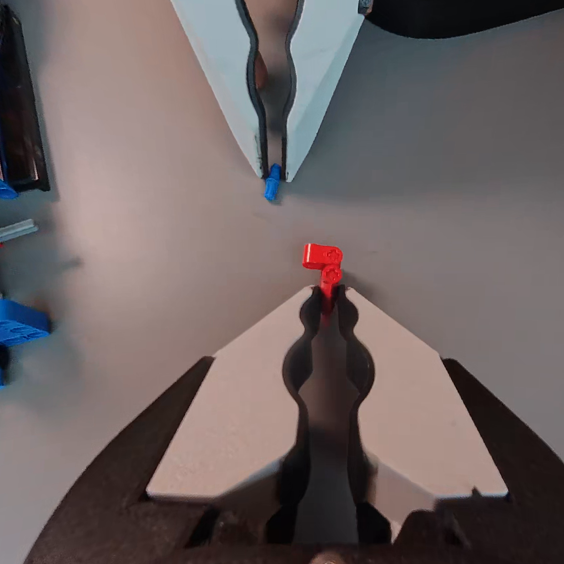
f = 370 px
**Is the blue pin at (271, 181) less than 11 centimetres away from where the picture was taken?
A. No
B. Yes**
A. No

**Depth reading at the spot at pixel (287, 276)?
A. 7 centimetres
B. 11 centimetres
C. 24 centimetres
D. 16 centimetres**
D. 16 centimetres

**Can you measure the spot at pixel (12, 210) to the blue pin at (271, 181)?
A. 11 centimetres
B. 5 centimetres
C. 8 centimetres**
A. 11 centimetres

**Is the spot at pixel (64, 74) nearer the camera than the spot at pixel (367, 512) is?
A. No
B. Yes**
A. No

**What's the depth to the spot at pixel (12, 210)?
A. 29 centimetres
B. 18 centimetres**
B. 18 centimetres

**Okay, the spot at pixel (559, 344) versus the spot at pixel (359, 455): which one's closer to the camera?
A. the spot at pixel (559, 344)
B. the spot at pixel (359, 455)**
B. the spot at pixel (359, 455)

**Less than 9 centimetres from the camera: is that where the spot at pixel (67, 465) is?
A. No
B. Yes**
A. No

